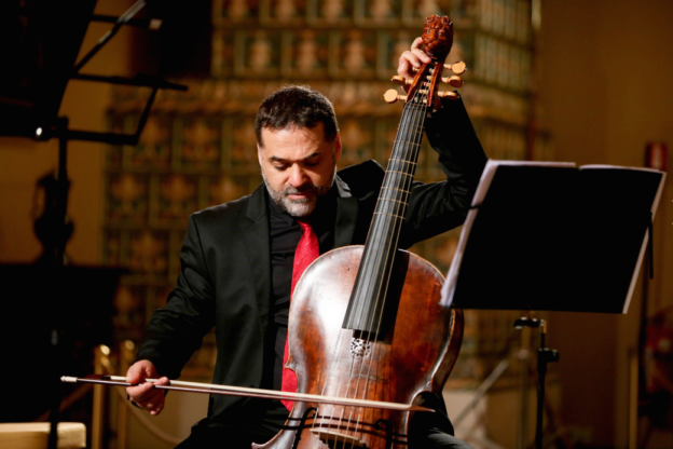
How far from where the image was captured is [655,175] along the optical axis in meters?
3.25

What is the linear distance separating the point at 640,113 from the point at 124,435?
4240 mm

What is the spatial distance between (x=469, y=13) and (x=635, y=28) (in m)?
1.78

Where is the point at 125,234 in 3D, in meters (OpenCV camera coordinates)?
(-1.33, 0.06, 9.17)

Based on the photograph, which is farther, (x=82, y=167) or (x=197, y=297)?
(x=82, y=167)

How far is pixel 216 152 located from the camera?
9.24 m

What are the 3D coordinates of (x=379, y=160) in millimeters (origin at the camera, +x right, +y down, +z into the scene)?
(261, -393, 8914)

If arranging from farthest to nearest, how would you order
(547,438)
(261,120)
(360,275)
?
(547,438) → (261,120) → (360,275)

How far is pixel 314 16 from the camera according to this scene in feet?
29.7

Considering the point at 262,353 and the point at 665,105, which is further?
the point at 665,105

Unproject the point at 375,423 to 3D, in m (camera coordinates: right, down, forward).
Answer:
(0.09, 0.45, 3.26)

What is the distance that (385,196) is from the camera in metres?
3.74

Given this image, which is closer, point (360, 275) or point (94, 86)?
point (360, 275)

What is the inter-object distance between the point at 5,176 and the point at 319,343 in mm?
6053

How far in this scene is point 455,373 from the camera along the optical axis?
847 cm

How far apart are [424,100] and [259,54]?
533 cm

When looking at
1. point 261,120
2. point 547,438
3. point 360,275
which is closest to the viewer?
point 360,275

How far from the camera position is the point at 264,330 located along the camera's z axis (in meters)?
4.08

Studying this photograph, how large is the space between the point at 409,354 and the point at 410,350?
0.05 feet

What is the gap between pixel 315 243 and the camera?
4219 mm

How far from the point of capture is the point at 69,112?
923cm

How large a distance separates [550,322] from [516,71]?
68.1 inches

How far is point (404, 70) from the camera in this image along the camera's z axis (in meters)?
3.94
